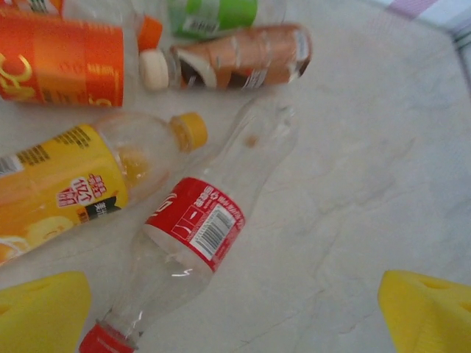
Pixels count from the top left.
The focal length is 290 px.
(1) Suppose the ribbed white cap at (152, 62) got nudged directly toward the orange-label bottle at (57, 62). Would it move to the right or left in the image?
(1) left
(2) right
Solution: 1
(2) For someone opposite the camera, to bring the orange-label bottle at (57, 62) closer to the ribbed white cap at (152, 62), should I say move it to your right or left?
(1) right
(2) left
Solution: 2
